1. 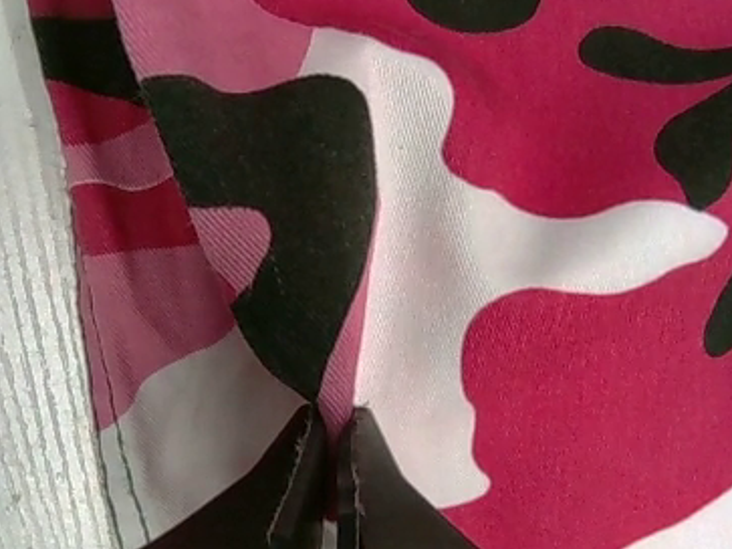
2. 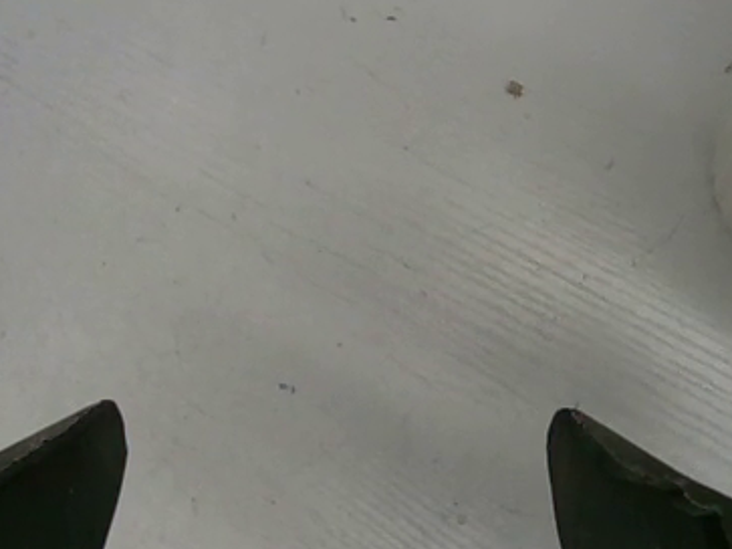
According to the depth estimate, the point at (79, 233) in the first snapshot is 0.167 metres from the camera.
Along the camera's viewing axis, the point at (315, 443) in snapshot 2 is 0.302 metres out.
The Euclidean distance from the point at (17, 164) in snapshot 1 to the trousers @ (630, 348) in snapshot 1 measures 0.137 metres.
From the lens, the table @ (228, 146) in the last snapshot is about 0.323 metres away.
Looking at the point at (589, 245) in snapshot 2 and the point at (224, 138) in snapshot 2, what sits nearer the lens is the point at (589, 245) in snapshot 2.
